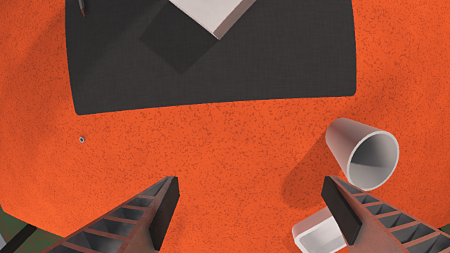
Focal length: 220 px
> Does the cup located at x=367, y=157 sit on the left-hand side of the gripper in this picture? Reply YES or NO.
NO
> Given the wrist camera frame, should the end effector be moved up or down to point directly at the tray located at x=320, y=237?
down
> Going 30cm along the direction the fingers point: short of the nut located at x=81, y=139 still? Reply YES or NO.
NO
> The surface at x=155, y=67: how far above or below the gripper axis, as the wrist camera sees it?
5.5cm up
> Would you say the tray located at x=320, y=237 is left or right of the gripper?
right
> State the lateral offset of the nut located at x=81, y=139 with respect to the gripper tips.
26.4cm left
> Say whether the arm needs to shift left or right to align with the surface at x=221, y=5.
left
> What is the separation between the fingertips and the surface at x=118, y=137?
around 27.1cm
